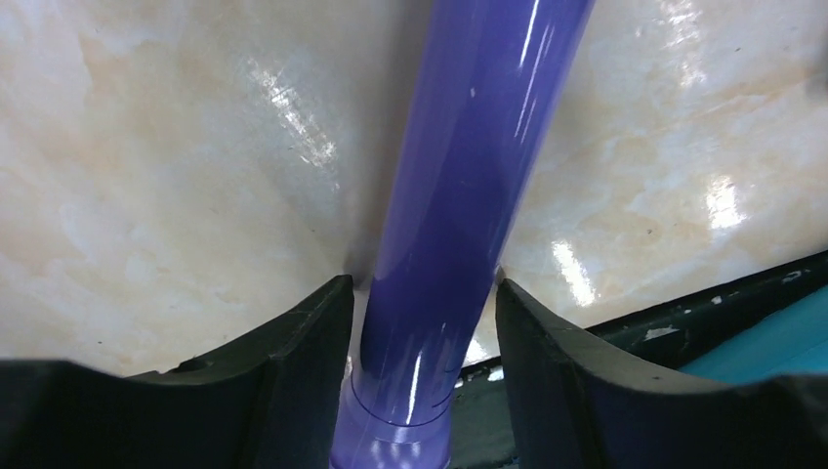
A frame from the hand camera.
sideways offset of the purple microphone seen at (459, 195) from fingertips (centimetres): right by 1.0
